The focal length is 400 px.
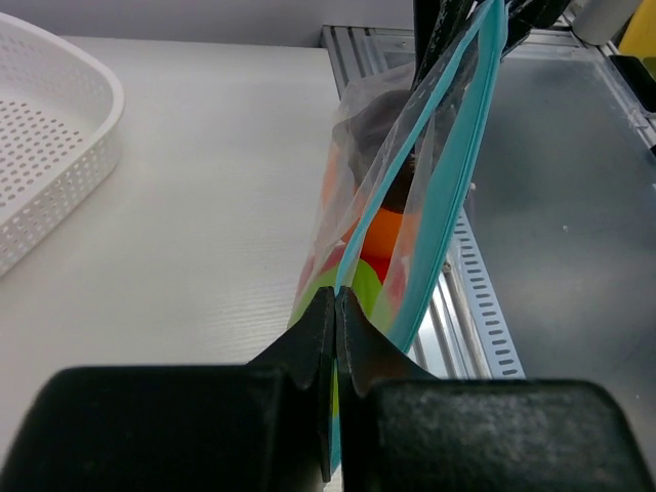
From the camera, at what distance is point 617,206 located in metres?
0.585

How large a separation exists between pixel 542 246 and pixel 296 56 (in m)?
0.447

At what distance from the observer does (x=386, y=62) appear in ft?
2.099

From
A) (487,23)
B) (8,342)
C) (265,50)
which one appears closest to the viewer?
(487,23)

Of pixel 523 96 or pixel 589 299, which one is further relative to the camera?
pixel 523 96

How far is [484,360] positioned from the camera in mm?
434

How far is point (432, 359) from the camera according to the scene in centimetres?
42.4

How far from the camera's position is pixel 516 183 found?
0.567m

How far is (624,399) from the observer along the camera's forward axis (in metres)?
0.444

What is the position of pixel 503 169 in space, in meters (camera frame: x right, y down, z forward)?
(0.247, -0.111, 0.577)

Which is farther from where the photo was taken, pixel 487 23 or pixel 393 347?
pixel 487 23

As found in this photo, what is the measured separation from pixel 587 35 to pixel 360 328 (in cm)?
95.1

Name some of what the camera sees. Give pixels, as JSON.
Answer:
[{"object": "zip-top bag", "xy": [410, 194]}]

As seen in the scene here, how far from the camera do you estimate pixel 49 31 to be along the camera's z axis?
1.797ft

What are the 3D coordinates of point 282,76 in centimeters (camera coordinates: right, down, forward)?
(-7.4, -24.7, 58.0)

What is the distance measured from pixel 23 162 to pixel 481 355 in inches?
21.43

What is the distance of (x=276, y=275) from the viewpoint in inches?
17.05

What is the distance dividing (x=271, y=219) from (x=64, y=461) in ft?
1.441
